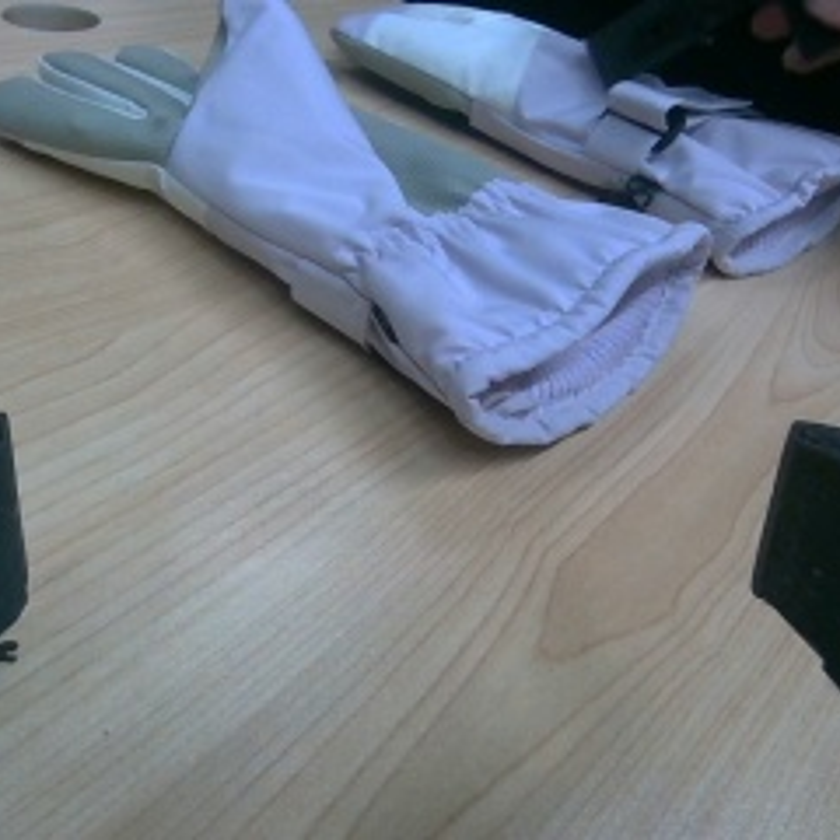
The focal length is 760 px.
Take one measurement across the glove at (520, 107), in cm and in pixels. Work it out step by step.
Actual size ≈ 22.8 cm
Edge pixels: (337, 41), (833, 222)
Size in pixels = √((833 - 337)² + (222 - 41)²) = 528 px
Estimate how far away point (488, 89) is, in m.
0.317
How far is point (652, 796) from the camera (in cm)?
12.6
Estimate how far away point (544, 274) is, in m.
0.193
